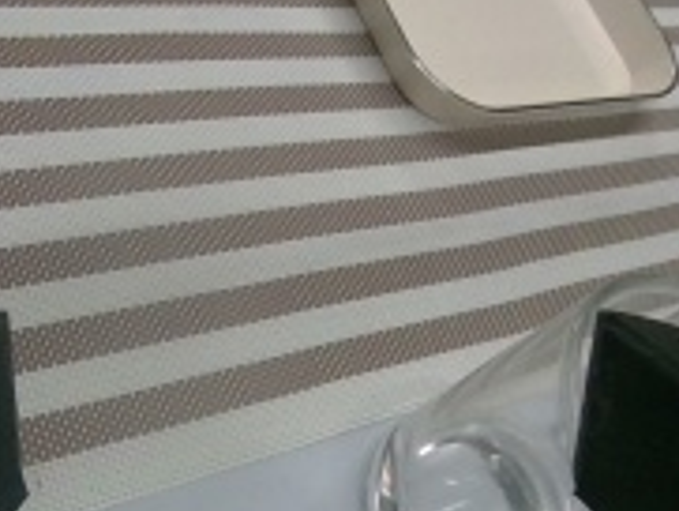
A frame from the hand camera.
Where along the depth axis is the point at (151,20), counting from the camera? Reply in plain English. Answer: Around 0.264 m.
Farther one, the point at (568,20) or the striped placemat at (230,159)? Reply in plain English. Answer: The point at (568,20) is more distant.
The point at (320,212) and the striped placemat at (230,159): distance? Reply in plain English. Answer: Around 0.033 m, point to point.
In this picture, how far from the camera is the point at (362,490)? Reply in plain English. Answer: Close to 0.222 m.
What's the z-distance of the point at (129,231) from the camera? Reply in plain English. Answer: I'd estimate 0.222 m.
Of the point at (425,400) and the point at (24,283), which is a longer way from the camera? Reply in plain English. Answer: Looks like the point at (425,400).
Not the pixel distance, the real one: how far is the point at (362,490) from the point at (151,20)? Reply in plain English. Answer: Approximately 0.161 m.
